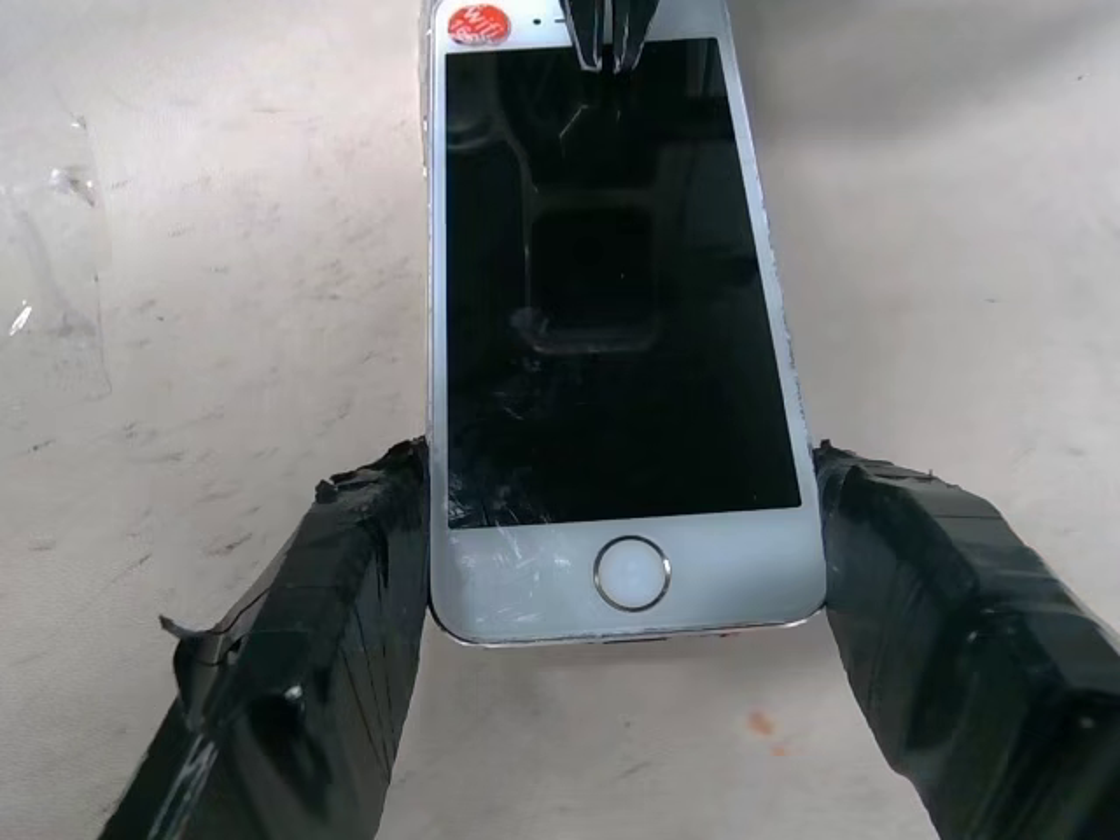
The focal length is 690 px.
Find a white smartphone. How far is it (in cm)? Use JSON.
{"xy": [623, 485], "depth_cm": 9.6}
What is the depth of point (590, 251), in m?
0.108
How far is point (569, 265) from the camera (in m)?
0.107
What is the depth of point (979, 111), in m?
0.135
